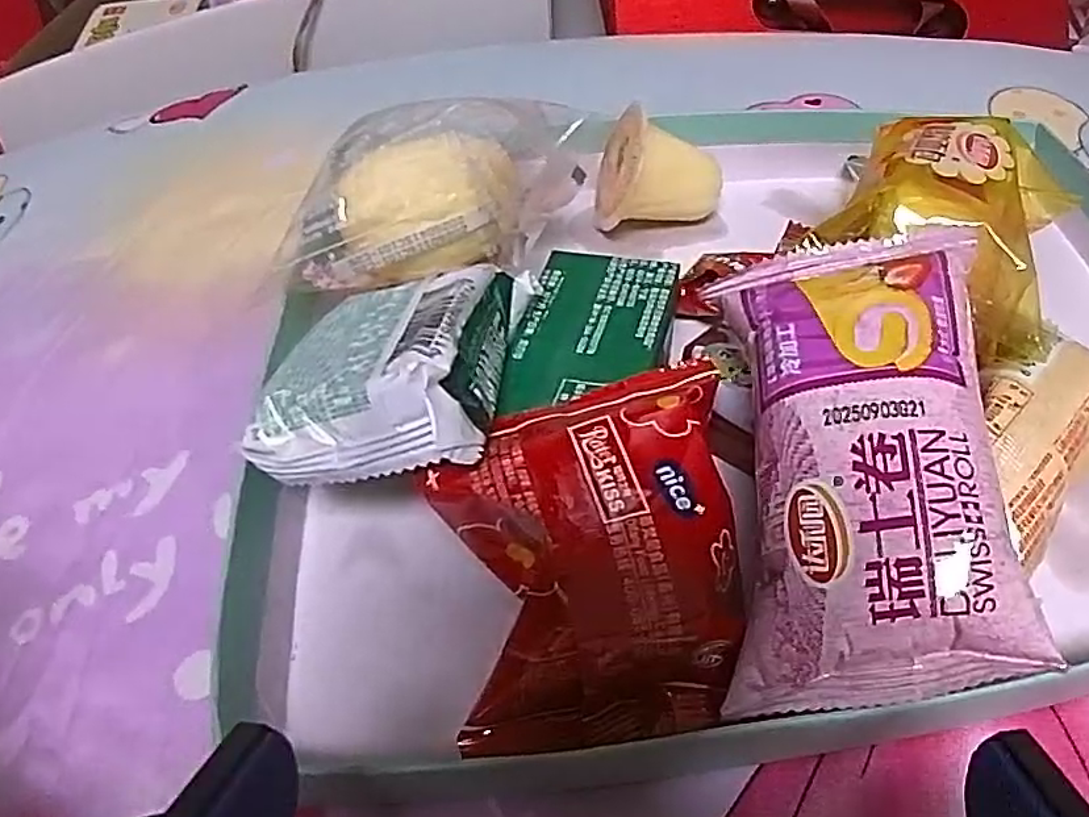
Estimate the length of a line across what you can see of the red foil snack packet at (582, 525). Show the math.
Actual size ≈ 7.3 cm
Opposite edges: (565, 403), (612, 743)
Apparent size = √((612 − 565)² + (743 − 403)²) = 343 px
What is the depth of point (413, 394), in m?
0.16
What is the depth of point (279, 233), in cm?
29.5
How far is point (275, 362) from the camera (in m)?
0.22
